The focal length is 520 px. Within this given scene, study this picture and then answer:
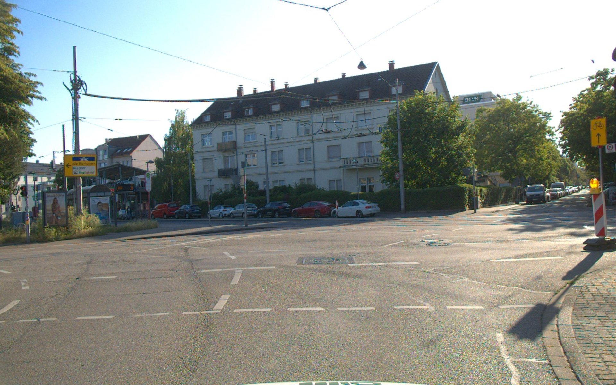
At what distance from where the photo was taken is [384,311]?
680 cm

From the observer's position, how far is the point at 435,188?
41.5m

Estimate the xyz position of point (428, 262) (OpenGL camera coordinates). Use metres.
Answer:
(2.43, -1.48, -10.94)

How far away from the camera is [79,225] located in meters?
29.5

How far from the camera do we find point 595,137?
40307 millimetres

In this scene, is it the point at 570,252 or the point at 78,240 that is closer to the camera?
the point at 570,252

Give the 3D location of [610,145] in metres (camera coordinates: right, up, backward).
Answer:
(20.35, 2.84, -35.51)

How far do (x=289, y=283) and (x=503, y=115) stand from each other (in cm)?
7513

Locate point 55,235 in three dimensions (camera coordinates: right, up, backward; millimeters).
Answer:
(-14226, -2432, -28563)

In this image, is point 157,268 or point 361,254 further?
point 361,254

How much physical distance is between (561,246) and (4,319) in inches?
474

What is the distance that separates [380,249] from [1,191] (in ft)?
80.3

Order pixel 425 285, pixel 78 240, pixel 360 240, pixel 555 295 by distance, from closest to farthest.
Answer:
1. pixel 555 295
2. pixel 425 285
3. pixel 360 240
4. pixel 78 240

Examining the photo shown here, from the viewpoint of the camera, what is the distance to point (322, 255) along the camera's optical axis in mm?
12556

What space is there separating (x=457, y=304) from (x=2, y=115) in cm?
2925

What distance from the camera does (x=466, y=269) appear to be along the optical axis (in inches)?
390

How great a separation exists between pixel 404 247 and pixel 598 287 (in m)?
6.53

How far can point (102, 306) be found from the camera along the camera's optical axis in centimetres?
766

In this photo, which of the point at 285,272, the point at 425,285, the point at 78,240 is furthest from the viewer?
the point at 78,240

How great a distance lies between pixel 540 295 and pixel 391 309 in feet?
7.60

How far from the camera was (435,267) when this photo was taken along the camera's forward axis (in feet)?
33.7

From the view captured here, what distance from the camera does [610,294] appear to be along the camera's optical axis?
7082 mm
